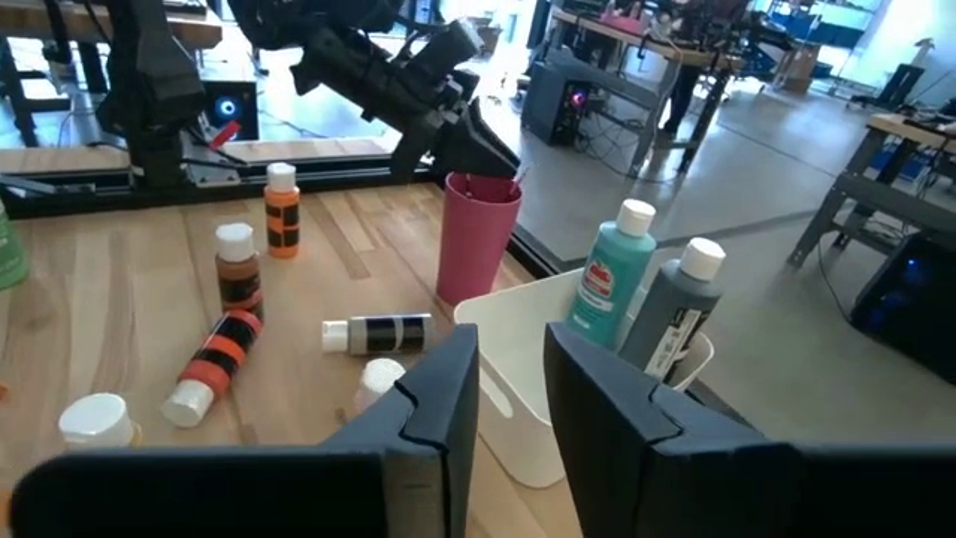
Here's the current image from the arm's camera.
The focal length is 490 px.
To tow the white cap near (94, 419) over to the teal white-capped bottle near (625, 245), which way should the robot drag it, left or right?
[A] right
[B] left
[A]
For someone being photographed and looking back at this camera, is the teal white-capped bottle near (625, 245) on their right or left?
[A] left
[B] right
[A]
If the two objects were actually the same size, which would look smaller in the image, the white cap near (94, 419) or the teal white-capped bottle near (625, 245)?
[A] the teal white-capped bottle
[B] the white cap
[A]
